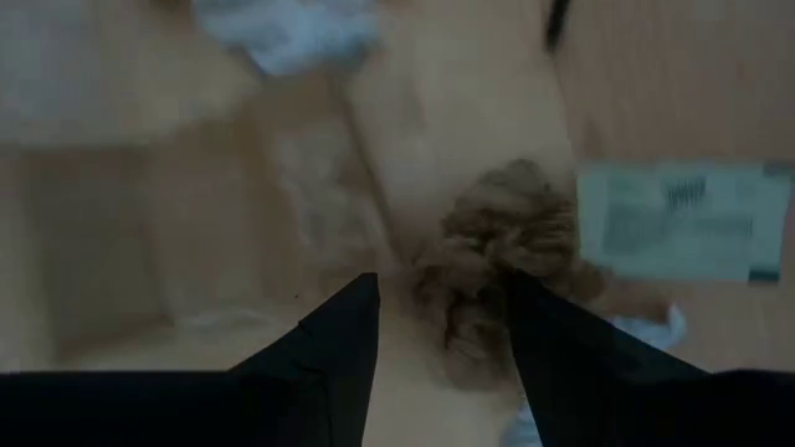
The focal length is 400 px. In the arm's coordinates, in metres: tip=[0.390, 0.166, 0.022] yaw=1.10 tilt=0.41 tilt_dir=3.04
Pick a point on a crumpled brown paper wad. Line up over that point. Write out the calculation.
Crumpled brown paper wad: at (498, 268)
Going straight down, the gripper lands at: (441, 287)
Offset right in the image ≈ 0.016 m
Offset up in the image ≈ 0.006 m
Image right, in the arm's axes = (cos(yaw), sin(yaw)) = (cos(1.10), sin(1.10)) = (0.454, 0.891)
Image up, in the arm's axes = (-sin(yaw), cos(yaw)) = (-0.891, 0.454)
Move = offset right * image right + offset up * image up = 0.016 * (0.454, 0.891) + 0.006 * (-0.891, 0.454) = (0.002, 0.017) m
Target = tip + move = (0.390, 0.166) + (0.002, 0.017) = (0.392, 0.183) m
Length of the move = sqrt(0.002^2 + 0.017^2) = 0.017 m
Lined up to begin with (within 0.02 m)? 0.017 < 0.02, so yes
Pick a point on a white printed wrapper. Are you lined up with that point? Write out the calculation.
White printed wrapper: at (683, 224)
Going straight down, the gripper lands at: (441, 287)
Offset right in the image ≈ 0.070 m
Offset up in the image ≈ 0.019 m
Image right, in the arm's axes = (cos(yaw), sin(yaw)) = (cos(1.10), sin(1.10)) = (0.454, 0.891)
Image up, in the arm's axes = (-sin(yaw), cos(yaw)) = (-0.891, 0.454)
Move = offset right * image right + offset up * image up = 0.070 * (0.454, 0.891) + 0.019 * (-0.891, 0.454) = (0.015, 0.071) m
Target = tip + move = (0.390, 0.166) + (0.015, 0.071) = (0.405, 0.237) m
Length of the move = sqrt(0.015^2 + 0.071^2) = 0.073 m
Lined up (within 0.02 m)? 0.073 >= 0.02, so no
